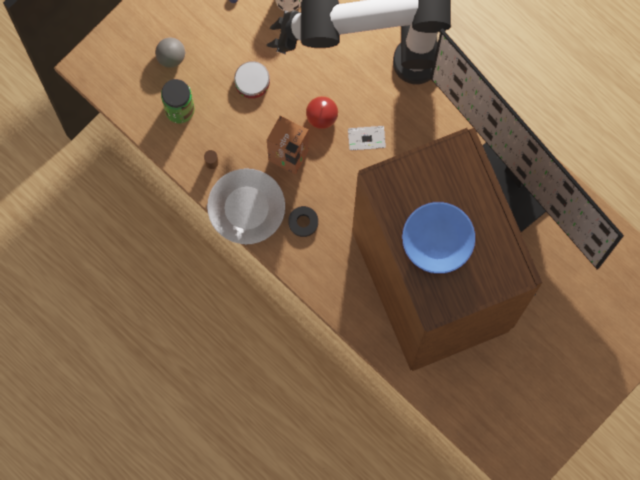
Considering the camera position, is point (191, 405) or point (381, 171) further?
point (191, 405)

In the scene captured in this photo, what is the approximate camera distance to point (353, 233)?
4.652 metres

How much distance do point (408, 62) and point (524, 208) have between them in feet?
1.460

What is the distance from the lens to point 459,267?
159.57 inches

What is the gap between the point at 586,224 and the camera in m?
4.353

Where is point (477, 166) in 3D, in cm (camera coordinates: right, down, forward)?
(32.7, -15.2, 409.6)

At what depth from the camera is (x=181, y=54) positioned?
15.414 feet

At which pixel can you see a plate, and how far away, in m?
(438, 237), 4.061 m

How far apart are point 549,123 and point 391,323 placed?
1263 millimetres

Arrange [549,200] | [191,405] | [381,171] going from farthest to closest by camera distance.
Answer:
[191,405]
[549,200]
[381,171]

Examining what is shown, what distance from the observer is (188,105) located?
4609 mm

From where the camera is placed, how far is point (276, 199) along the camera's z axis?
467.1 cm

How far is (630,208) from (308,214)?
1.304 meters

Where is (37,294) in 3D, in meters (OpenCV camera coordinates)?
(-0.792, 0.153, 5.538)

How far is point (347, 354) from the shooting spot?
216.86 inches

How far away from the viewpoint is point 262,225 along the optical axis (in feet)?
15.308

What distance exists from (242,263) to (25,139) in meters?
0.718
